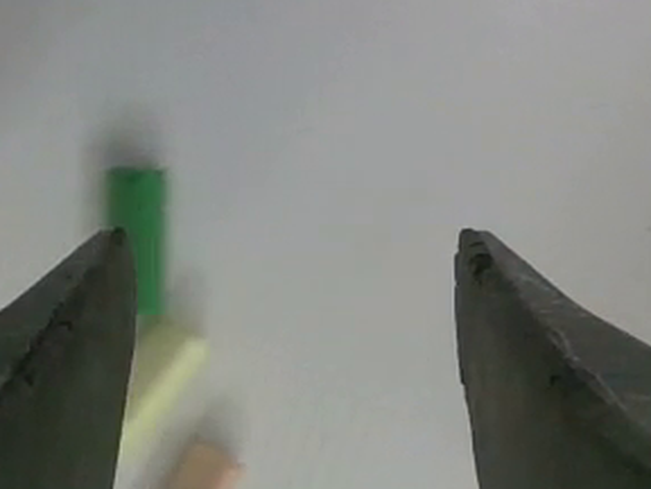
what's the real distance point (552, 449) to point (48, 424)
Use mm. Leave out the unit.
50

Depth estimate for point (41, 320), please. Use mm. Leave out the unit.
106

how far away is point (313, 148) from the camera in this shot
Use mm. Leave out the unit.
218

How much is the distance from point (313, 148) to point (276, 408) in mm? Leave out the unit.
58

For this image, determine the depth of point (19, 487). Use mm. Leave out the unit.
90

